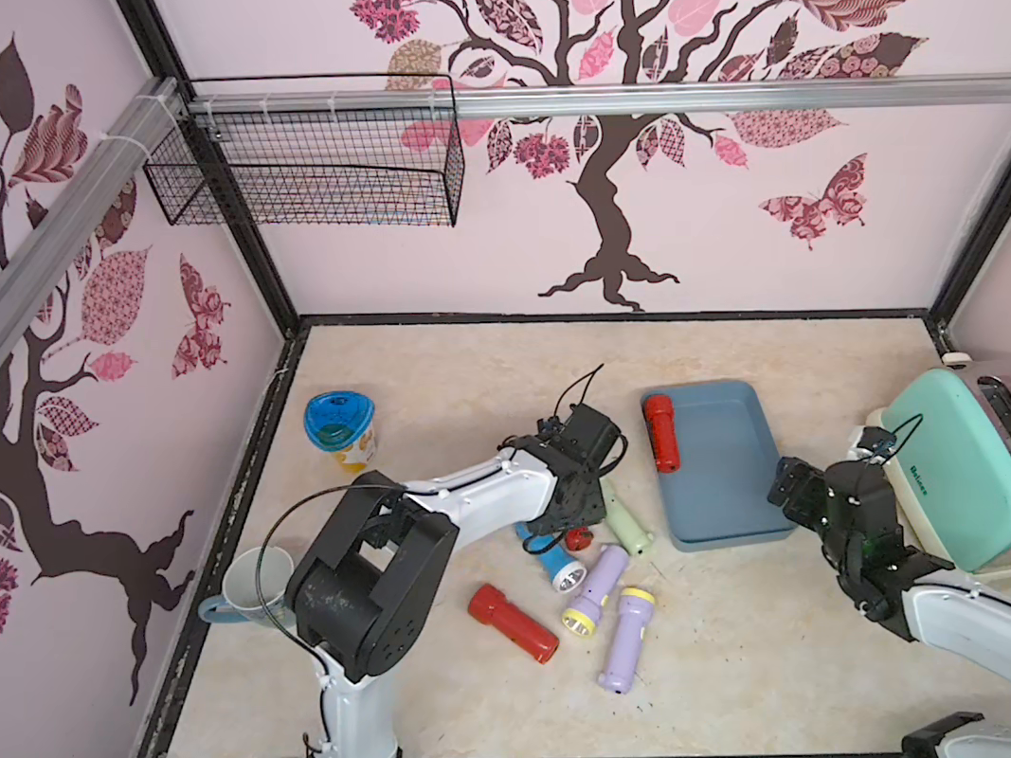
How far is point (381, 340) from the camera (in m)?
1.211
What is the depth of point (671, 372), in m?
1.164
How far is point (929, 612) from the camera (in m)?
0.608
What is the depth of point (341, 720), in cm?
57.0
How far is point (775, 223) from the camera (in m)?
1.153
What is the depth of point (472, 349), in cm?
119.7
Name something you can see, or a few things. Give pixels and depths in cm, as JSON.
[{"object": "purple flashlight", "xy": [639, 604], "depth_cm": 86.4}, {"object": "blue lidded cup", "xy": [341, 424], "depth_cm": 95.7}]
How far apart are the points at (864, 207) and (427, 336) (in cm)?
77.5
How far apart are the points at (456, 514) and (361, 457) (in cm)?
51.9
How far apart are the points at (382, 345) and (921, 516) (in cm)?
89.7
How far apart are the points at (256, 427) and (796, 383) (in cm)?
90.4
